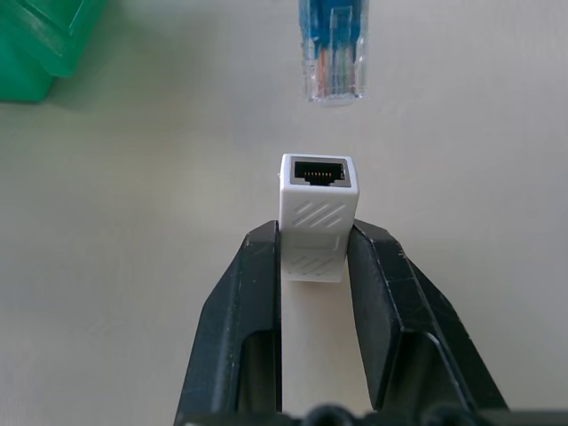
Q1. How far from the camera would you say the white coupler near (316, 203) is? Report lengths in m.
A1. It's about 0.087 m away.

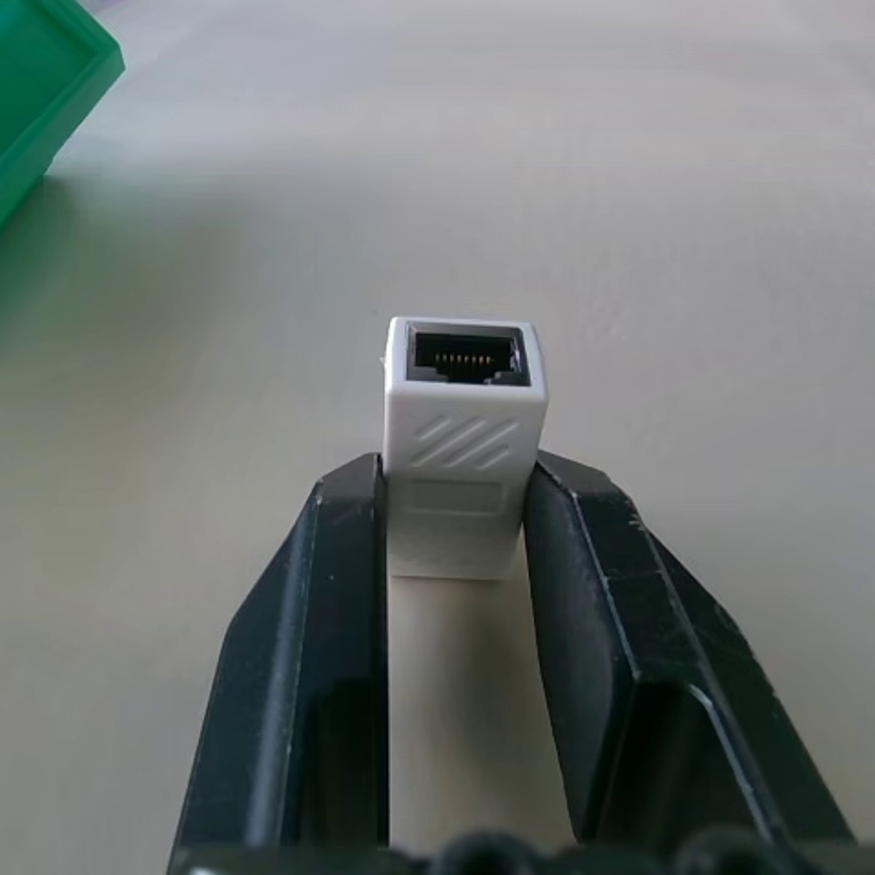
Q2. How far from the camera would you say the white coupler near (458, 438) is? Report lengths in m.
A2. It's about 0.089 m away.

